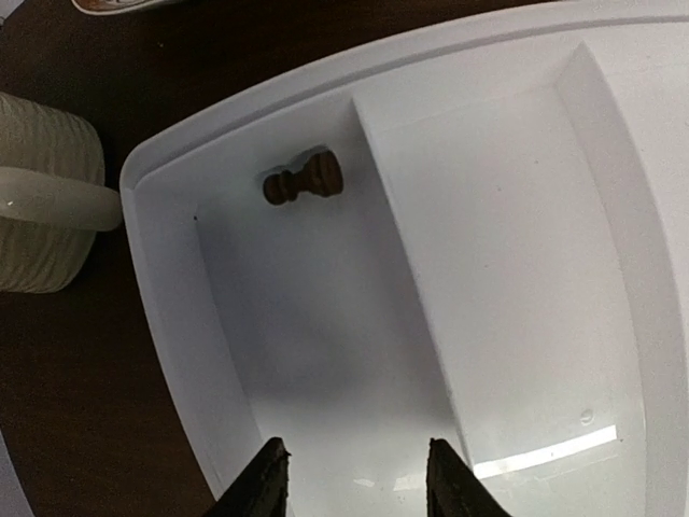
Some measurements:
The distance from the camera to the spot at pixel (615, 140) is 97 mm.
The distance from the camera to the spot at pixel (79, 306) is 156 mm.
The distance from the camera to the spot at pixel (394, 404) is 128 mm.
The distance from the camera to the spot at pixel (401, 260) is 128 mm.
